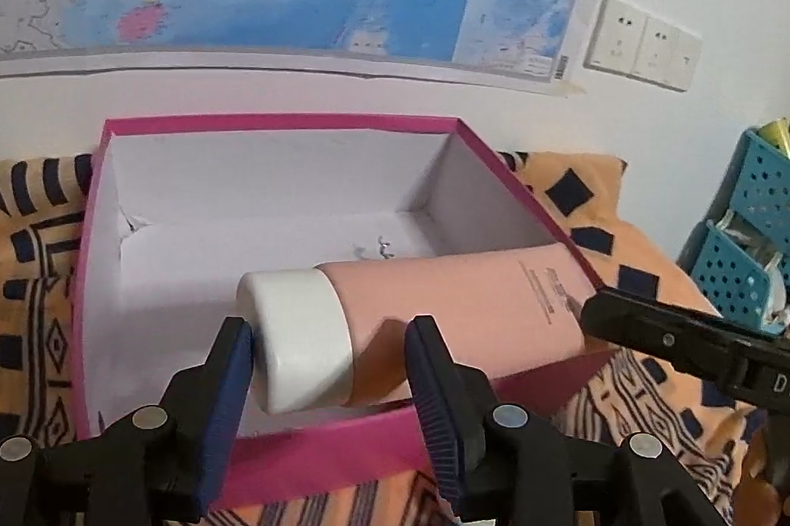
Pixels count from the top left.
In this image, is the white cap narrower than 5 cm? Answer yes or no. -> yes
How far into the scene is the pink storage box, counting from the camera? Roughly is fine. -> Around 37 cm.
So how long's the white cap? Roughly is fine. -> It comes to about 4 cm.
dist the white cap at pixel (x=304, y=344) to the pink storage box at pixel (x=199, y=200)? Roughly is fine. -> Roughly 28 cm.
